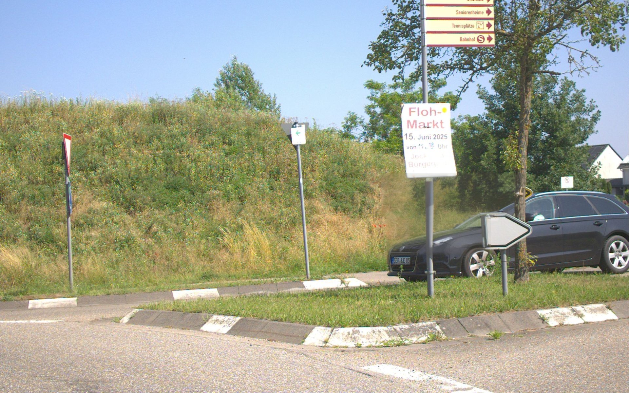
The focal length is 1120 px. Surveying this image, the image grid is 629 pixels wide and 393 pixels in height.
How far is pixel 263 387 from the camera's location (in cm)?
819

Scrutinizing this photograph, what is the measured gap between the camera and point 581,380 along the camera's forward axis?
8357 mm

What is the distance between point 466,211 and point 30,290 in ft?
33.7

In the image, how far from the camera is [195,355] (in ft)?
32.6

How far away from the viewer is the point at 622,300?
12137mm

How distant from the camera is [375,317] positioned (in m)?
10.9

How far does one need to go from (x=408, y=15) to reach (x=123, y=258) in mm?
12557

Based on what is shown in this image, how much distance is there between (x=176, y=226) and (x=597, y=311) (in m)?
15.9

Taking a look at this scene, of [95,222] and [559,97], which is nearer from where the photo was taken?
[95,222]

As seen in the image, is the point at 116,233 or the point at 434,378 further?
the point at 116,233

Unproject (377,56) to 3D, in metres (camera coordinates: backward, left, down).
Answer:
(-13.98, -0.81, -1.68)

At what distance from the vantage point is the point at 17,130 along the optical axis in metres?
30.5

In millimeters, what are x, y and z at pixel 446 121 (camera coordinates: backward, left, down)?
(-53011, -6317, -3357)

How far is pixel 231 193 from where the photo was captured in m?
27.9

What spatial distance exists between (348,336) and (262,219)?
17.0 meters

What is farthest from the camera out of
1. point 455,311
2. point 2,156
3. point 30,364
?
point 2,156

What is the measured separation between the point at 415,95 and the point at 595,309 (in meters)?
39.9

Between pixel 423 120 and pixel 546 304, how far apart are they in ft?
135

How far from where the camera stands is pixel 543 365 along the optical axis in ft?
29.5

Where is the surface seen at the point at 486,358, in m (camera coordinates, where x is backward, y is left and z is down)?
(-9.47, -1.47, 1.39)

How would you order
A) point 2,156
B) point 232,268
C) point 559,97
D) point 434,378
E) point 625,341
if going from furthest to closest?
point 559,97, point 2,156, point 232,268, point 625,341, point 434,378

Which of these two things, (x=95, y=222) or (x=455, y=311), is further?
(x=95, y=222)

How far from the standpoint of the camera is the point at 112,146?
29.3m
